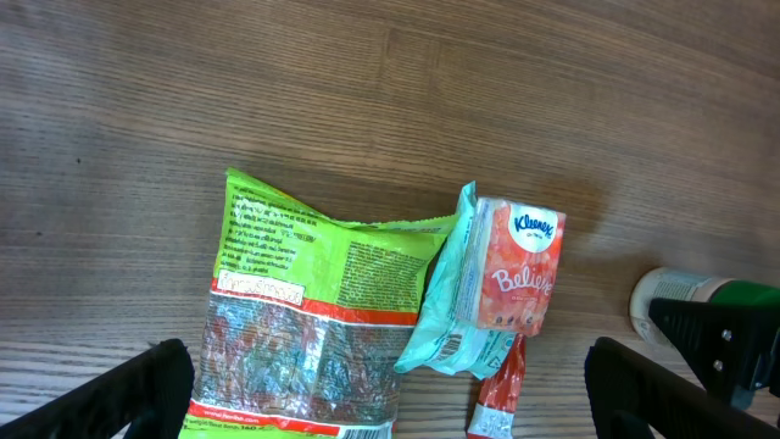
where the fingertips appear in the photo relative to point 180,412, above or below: above
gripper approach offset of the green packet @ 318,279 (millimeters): 121
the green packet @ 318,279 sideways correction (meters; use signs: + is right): -0.042
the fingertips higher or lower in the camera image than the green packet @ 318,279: lower
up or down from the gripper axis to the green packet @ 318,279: down
